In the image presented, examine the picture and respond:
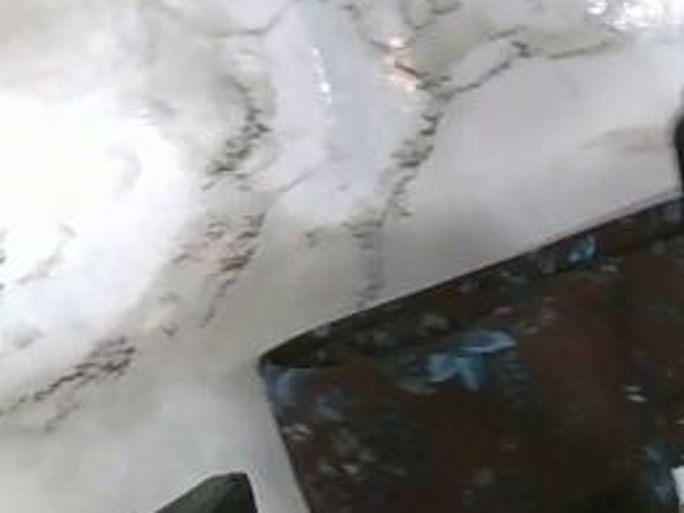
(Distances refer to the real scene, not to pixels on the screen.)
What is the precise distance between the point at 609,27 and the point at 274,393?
10.3cm

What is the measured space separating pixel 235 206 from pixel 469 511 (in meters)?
0.077

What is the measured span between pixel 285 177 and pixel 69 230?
42 mm

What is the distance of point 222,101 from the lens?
0.209 m

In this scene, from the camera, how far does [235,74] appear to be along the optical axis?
20.9 centimetres

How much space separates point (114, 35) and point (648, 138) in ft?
0.355

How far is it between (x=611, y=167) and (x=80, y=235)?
0.352 ft

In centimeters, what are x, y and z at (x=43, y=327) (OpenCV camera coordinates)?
(-5.6, 1.4, 20.7)

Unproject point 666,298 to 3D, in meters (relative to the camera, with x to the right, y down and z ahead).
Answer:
(0.067, 0.008, 0.206)

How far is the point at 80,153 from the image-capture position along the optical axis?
0.680 ft

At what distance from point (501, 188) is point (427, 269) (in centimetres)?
2.3

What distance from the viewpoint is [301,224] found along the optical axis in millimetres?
210

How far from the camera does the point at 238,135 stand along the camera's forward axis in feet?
0.687

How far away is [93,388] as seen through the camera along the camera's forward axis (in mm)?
208

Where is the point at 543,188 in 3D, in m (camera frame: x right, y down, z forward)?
(0.042, -0.014, 0.214)

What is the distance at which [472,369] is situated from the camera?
0.171 meters

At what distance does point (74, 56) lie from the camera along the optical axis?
20.7 cm

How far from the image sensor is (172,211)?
0.208 m
